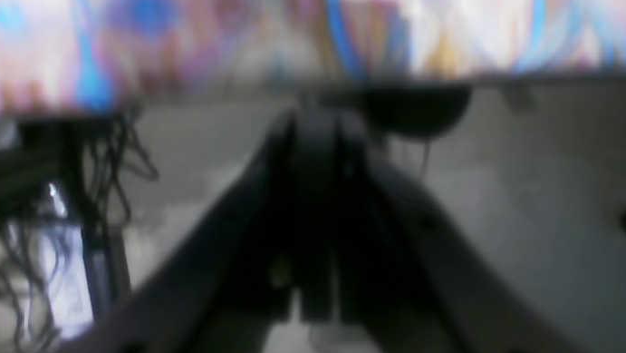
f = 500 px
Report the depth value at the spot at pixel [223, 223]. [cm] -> 8.4 centimeters from the camera.
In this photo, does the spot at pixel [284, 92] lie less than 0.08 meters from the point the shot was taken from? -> no
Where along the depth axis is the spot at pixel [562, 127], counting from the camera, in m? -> About 1.052 meters.
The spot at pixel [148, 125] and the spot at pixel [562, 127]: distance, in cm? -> Straight line: 84.7 centimeters.
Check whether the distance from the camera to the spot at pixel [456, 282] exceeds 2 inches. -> yes
